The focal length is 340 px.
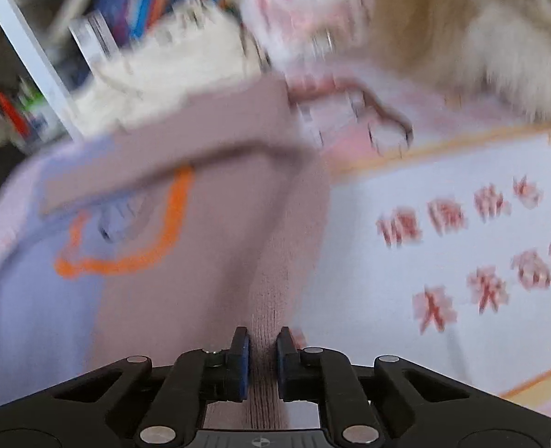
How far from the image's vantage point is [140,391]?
73 mm

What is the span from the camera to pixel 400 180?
24.9 cm

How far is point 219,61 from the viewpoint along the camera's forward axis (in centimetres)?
47.3

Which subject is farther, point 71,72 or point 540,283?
point 71,72

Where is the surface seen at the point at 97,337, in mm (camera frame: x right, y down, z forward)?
(-117, 73, 196)

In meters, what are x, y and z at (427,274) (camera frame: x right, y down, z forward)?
(0.092, 0.028, 0.191)

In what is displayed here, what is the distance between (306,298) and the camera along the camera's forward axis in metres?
0.20

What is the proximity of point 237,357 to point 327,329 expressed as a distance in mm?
101

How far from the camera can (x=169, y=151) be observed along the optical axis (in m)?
0.28

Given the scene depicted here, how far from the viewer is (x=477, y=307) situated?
0.17 m

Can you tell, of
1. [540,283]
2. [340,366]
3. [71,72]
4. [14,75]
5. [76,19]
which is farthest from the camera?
[14,75]

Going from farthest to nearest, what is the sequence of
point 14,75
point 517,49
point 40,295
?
point 14,75, point 40,295, point 517,49

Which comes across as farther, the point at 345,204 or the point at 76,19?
the point at 76,19

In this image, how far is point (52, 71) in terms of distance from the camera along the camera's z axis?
480mm

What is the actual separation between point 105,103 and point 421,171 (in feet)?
1.60

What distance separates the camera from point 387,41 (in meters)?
0.35

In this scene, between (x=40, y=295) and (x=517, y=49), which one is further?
(x=40, y=295)

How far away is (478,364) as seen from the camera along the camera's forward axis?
0.476 ft

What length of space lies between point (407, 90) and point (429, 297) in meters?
0.25

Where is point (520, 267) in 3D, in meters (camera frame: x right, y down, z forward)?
(0.152, 0.023, 0.173)

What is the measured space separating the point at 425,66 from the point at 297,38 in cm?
19.0

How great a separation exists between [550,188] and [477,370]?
0.530ft

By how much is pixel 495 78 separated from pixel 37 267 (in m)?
0.51
